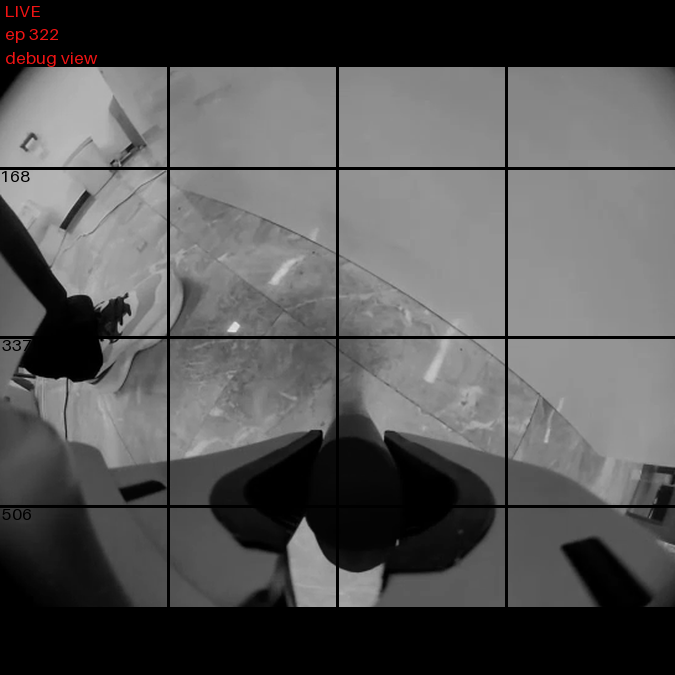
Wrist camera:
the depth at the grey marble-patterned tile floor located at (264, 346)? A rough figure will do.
24 centimeters
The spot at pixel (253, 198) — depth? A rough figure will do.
25 centimeters
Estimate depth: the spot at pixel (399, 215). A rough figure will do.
14 centimeters
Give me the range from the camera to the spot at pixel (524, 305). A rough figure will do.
12 centimeters
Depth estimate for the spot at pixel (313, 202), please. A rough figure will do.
19 centimeters
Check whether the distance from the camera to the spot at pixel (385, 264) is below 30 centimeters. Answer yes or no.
yes
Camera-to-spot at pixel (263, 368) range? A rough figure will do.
23 centimeters
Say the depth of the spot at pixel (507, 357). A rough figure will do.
19 centimeters
